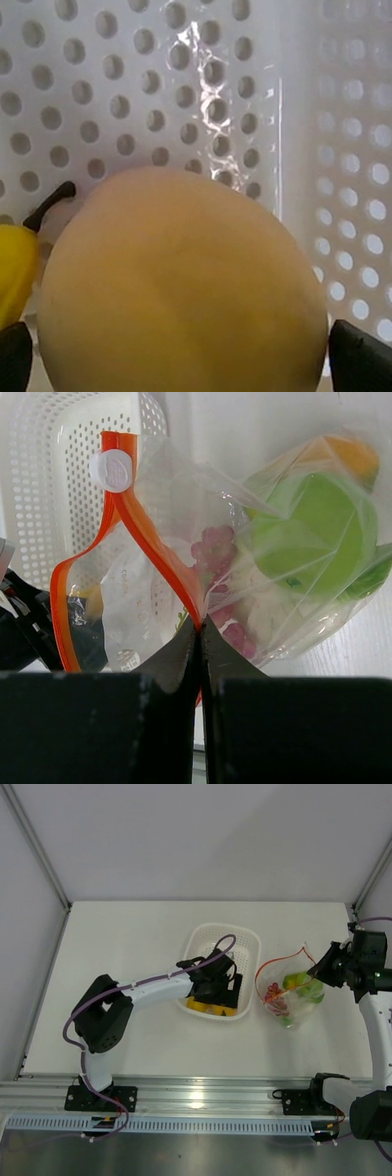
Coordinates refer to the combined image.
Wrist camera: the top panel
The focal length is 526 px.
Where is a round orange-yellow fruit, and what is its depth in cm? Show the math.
Pixel: (172, 308)
Edge pixels: (45, 364), (305, 256)
Span in the image = √((305 − 45)² + (364 − 256)²) = 282 px
Real span ≈ 7.0 cm
Distance = focal length × real span / span in the image = 526 × 7.0 / 282 = 13.1 cm
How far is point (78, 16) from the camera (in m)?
0.153
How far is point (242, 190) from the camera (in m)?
0.187
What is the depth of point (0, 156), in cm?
16.2
